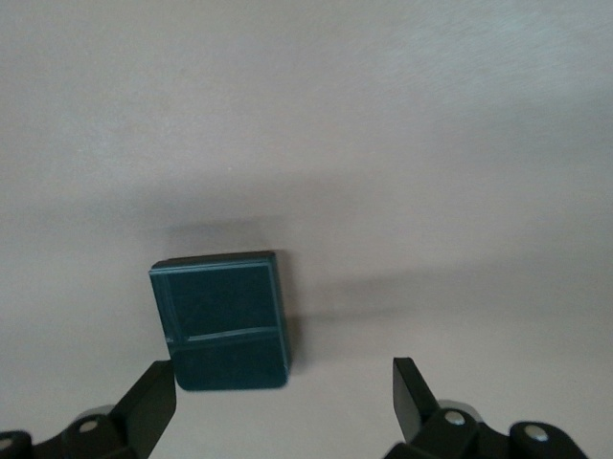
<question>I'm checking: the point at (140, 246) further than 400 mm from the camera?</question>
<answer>No.</answer>
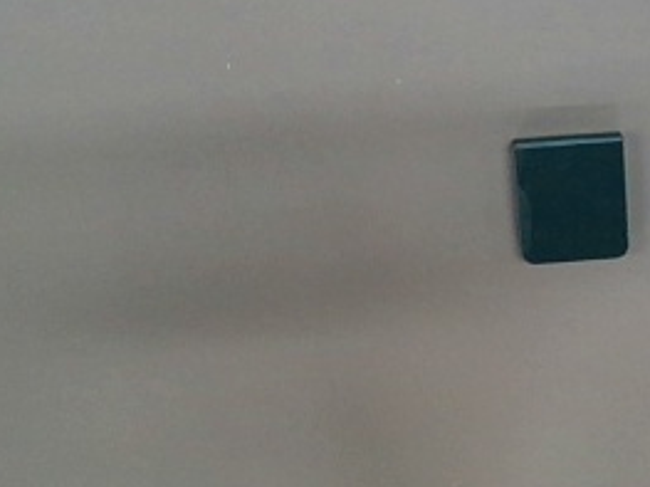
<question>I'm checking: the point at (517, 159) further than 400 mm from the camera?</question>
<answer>Yes.</answer>
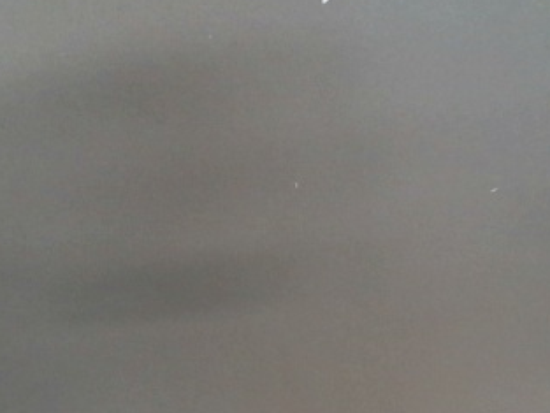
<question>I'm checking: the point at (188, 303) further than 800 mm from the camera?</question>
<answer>No.</answer>
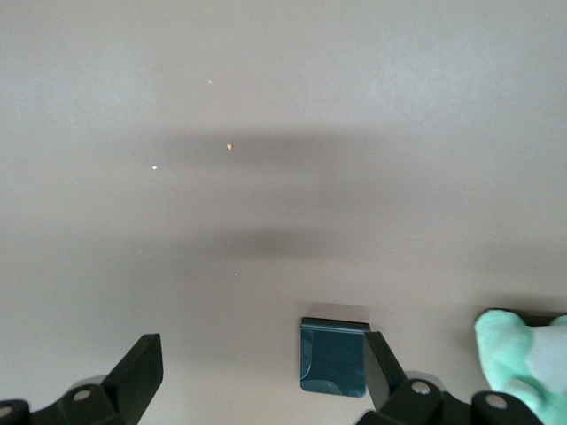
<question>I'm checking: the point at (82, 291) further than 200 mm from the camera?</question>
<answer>Yes.</answer>
